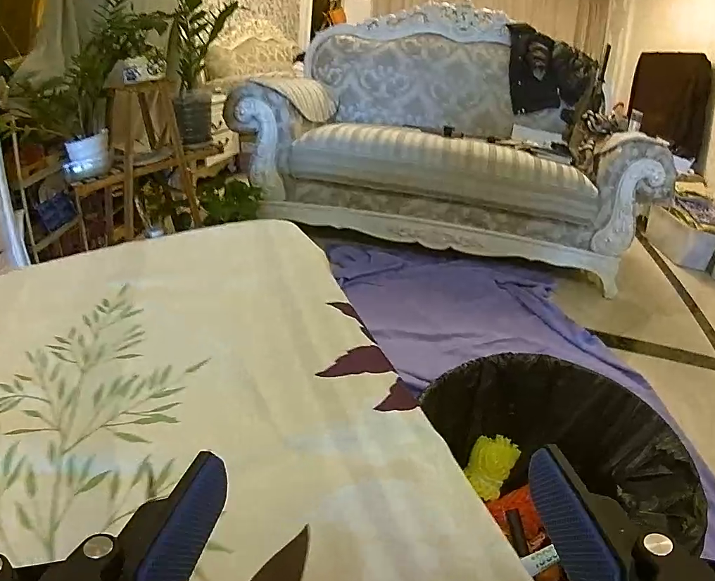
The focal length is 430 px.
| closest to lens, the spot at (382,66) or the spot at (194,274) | The spot at (194,274). |
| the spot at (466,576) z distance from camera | 15 cm. |
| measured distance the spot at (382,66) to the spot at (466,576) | 230 cm. |
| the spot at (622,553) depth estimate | 6 cm. |
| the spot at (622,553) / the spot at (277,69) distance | 411 cm. |
